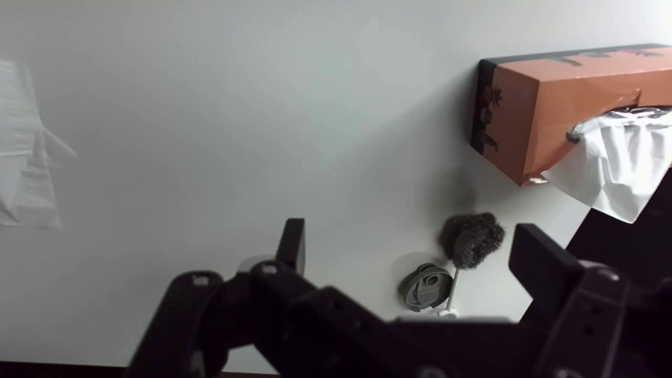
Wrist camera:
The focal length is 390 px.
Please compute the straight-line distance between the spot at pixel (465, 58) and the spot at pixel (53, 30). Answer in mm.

458

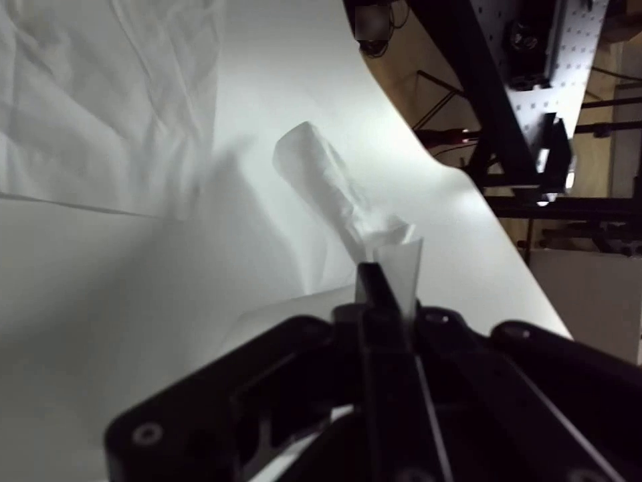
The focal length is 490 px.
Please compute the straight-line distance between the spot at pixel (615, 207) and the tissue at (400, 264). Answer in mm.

1480

